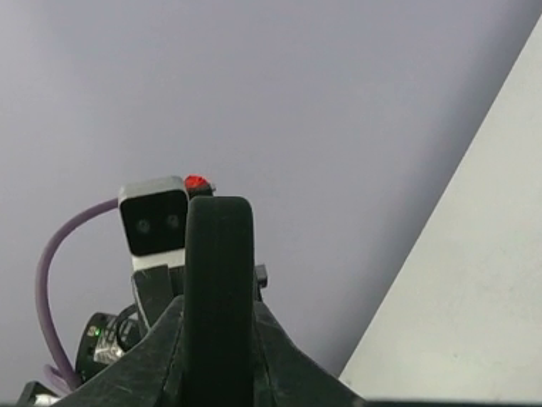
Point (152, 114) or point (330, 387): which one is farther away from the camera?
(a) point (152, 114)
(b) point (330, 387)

a

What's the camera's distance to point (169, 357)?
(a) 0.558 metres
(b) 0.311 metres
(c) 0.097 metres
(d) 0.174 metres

c

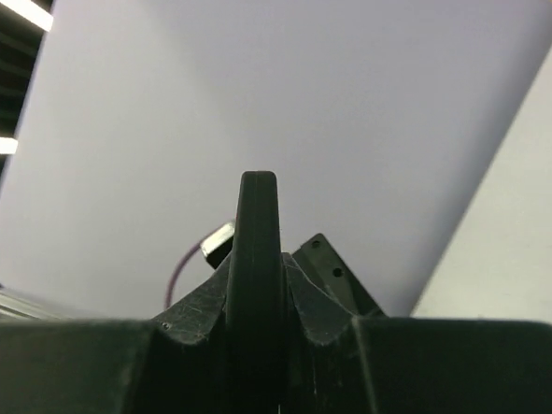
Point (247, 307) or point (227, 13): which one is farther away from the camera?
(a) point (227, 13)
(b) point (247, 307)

a

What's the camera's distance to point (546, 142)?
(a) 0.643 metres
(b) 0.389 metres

a

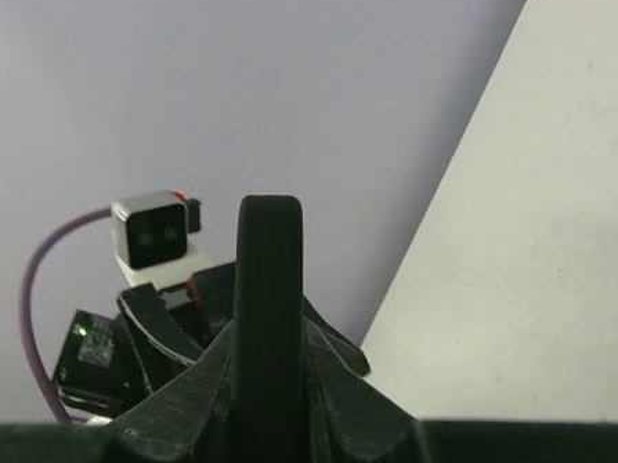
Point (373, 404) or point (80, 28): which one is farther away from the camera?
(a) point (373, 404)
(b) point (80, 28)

b

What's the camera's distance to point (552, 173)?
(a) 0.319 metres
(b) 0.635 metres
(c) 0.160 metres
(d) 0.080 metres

b

